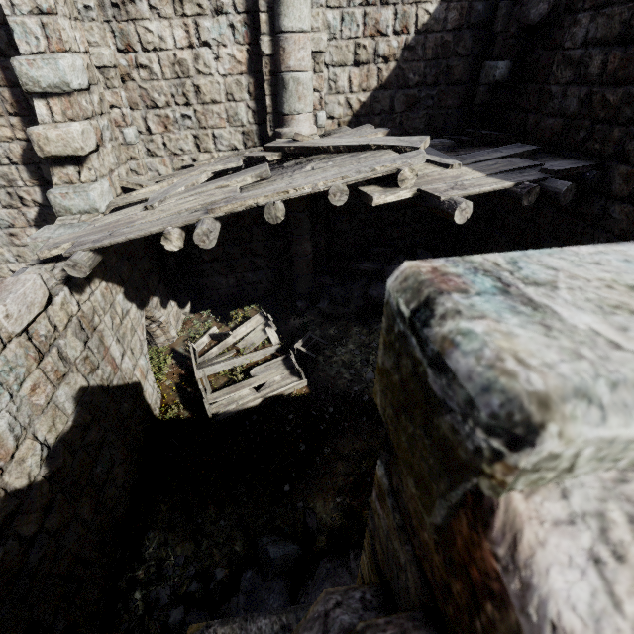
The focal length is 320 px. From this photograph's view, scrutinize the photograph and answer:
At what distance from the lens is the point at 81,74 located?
18.4 ft

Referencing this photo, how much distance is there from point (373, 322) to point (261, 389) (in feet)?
11.7

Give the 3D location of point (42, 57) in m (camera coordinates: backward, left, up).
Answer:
(-5.13, 4.45, 4.19)

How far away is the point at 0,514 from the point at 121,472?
2.44 meters

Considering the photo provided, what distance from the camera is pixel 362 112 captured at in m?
7.59

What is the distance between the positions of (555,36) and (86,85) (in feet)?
27.9

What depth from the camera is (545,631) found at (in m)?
0.25

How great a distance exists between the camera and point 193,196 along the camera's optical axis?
503cm

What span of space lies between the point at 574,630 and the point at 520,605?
1.5 inches

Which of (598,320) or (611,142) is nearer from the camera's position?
(598,320)

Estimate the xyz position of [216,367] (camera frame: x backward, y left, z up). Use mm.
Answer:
(-7973, 2529, -1258)

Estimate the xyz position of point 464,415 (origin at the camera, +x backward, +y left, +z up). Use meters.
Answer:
(-0.30, -0.14, -0.09)

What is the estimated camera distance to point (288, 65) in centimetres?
641

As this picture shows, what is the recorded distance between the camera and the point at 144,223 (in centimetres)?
469

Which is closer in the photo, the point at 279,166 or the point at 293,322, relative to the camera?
the point at 279,166

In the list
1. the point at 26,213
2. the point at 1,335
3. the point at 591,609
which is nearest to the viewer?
the point at 591,609

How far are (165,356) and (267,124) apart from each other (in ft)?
21.3

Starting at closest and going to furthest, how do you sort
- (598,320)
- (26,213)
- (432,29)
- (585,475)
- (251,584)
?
(585,475) → (598,320) → (251,584) → (432,29) → (26,213)

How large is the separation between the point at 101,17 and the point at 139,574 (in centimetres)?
1006

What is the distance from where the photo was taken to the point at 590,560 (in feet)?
0.86

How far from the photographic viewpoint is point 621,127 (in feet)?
15.6

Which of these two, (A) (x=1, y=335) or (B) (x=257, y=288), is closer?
(A) (x=1, y=335)

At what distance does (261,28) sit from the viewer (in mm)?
6262
